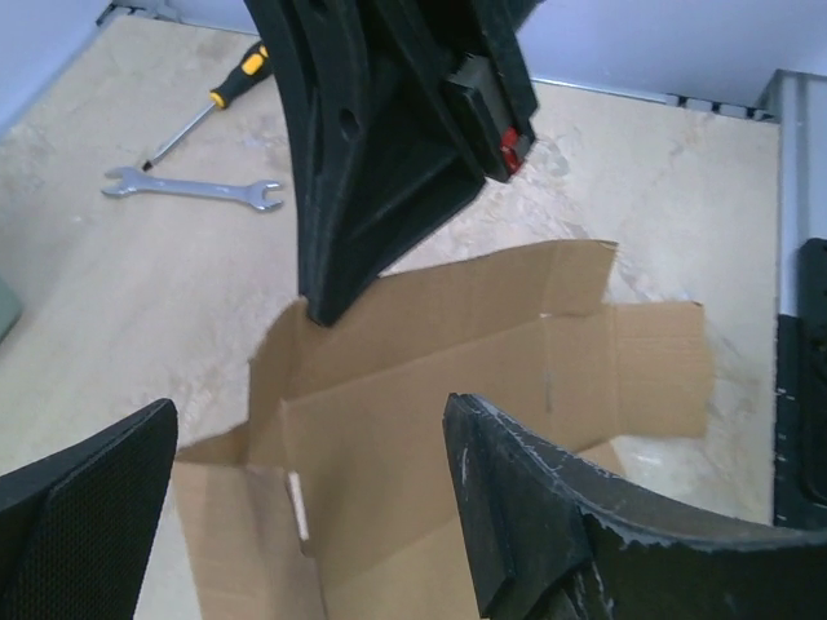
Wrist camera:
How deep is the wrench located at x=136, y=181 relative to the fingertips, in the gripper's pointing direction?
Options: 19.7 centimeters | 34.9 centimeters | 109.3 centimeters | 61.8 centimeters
34.9 centimeters
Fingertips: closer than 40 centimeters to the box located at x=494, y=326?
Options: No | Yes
Yes
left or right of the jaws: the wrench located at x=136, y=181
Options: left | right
left
